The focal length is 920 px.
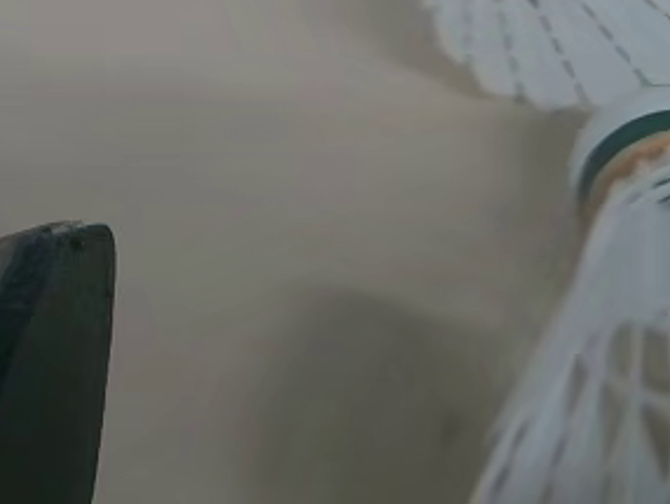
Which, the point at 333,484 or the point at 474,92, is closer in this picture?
the point at 333,484

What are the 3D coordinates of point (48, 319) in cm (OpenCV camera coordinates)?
(-2.4, 0.5, 7.6)

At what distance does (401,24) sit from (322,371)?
0.084 m

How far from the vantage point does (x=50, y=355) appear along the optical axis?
76 mm

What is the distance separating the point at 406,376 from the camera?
12.7cm

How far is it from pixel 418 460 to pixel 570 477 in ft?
0.063

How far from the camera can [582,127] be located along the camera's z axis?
0.523ft

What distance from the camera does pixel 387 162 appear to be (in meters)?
0.155

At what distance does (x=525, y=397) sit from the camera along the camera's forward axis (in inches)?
4.93

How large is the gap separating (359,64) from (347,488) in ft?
0.285

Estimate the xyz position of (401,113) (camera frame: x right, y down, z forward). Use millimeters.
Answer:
(12, -25, 164)

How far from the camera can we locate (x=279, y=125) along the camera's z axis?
163 millimetres

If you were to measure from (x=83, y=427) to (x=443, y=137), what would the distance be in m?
0.092

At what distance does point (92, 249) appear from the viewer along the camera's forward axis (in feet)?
0.302

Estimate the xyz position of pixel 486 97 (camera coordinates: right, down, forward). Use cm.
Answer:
(2.7, -2.8, 16.7)

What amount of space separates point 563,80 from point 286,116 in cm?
5.1

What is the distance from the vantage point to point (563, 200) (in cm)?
14.7

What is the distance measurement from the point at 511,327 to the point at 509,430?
0.016m

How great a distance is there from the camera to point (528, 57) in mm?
169
